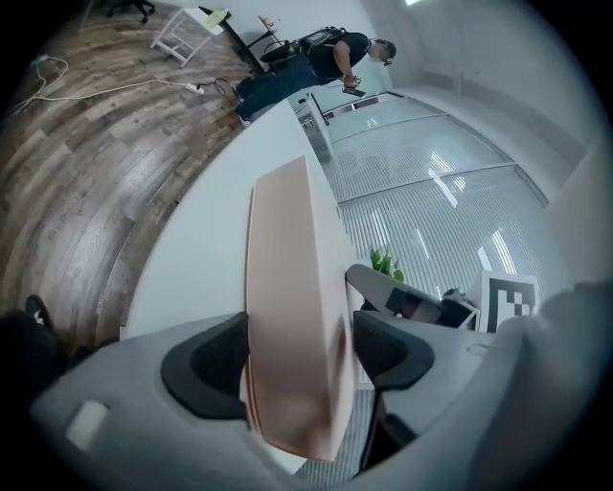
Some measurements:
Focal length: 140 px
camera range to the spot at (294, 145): 13 in
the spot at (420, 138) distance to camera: 39 in
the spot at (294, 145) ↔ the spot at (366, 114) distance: 95 in
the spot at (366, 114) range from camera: 67 in
